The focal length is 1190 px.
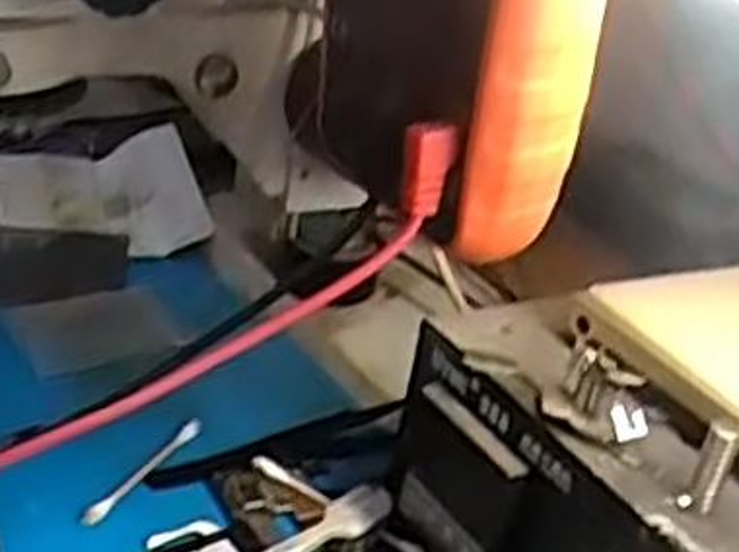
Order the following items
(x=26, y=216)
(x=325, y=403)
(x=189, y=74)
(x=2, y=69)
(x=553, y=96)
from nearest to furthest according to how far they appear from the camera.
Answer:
(x=553, y=96) → (x=2, y=69) → (x=189, y=74) → (x=325, y=403) → (x=26, y=216)

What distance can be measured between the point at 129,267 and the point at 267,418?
0.116m

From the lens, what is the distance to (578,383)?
13.31 inches

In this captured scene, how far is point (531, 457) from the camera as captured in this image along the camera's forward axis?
0.347 m

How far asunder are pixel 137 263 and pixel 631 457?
291 mm

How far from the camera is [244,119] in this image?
0.442 metres

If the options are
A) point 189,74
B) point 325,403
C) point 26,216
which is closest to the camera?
point 189,74

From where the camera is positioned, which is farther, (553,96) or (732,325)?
(732,325)

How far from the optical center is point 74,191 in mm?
570

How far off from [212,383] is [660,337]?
16.8cm

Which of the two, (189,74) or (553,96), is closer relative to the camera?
(553,96)

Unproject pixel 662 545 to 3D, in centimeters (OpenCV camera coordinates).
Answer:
(7.3, 6.7, 30.7)

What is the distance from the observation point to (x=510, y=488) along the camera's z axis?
0.351m

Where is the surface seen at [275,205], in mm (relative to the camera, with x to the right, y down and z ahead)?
(-37, -28, 472)

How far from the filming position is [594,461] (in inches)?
13.05

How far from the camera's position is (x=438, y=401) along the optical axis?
373mm

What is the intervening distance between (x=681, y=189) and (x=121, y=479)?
0.313 m

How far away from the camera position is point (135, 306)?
0.522m

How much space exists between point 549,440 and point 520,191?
0.248 feet

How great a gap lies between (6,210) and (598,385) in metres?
0.334

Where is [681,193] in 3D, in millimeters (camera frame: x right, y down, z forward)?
(148, -39, 589)

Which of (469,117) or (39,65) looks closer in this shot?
(469,117)

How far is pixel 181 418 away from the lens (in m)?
0.442
